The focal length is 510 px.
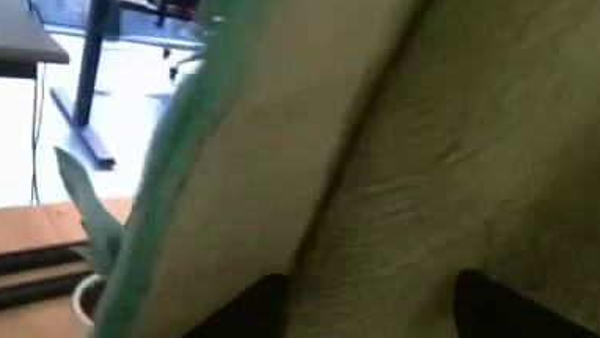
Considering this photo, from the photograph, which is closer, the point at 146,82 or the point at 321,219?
the point at 321,219

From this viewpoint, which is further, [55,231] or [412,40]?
[55,231]

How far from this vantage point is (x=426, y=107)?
0.096m

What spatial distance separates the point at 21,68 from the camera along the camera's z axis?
0.875 meters

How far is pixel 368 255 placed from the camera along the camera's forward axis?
0.336 ft

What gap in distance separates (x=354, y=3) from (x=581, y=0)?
0.042 m

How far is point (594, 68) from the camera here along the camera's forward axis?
94 mm

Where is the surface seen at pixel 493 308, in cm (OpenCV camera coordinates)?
(3.3, 2.4, 8.3)

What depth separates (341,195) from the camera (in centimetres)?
10.2

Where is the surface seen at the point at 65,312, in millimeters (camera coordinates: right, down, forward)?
(-277, 170, 604)

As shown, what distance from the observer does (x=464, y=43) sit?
0.306ft

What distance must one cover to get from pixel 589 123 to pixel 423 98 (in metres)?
0.034

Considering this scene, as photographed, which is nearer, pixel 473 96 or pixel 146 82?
pixel 473 96

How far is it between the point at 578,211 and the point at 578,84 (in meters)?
0.026

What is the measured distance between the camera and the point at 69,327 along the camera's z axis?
58.5cm

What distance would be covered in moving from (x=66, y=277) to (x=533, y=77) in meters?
0.656

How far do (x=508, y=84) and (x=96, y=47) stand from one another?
9.467ft

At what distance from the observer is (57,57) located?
2.947ft

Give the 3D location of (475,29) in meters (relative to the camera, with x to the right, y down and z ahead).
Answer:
(0.032, -0.025, 0.092)

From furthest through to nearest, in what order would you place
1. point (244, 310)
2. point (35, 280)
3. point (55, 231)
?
point (55, 231), point (35, 280), point (244, 310)

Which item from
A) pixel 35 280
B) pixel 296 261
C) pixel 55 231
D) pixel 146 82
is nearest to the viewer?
pixel 296 261

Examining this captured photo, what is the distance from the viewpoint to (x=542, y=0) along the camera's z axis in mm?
90
